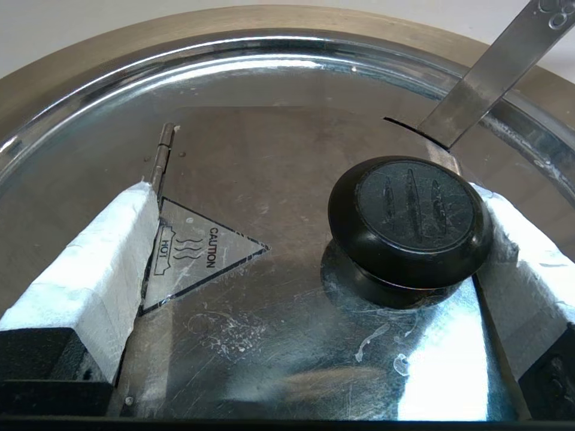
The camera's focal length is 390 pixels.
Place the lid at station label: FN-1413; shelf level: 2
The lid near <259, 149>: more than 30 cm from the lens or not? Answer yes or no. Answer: No
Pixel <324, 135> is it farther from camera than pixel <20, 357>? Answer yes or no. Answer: Yes
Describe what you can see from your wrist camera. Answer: You are looking down at a round, shiny metal lid with a hinged section, a rounded black knob and a triangular caution marking. A flat metal handle comes up through a notch at the upper right. Two gripper fingers with white wrapping on them reach in from the left and right edges.
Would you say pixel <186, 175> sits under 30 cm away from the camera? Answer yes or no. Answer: Yes
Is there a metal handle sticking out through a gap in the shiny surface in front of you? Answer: Yes, a flat metal handle sticks out at the upper right.
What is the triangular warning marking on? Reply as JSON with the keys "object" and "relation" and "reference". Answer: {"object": "triangular warning marking", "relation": "on", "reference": "metal lid"}
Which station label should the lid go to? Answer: FN-1413
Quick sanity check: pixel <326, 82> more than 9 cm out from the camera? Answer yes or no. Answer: Yes
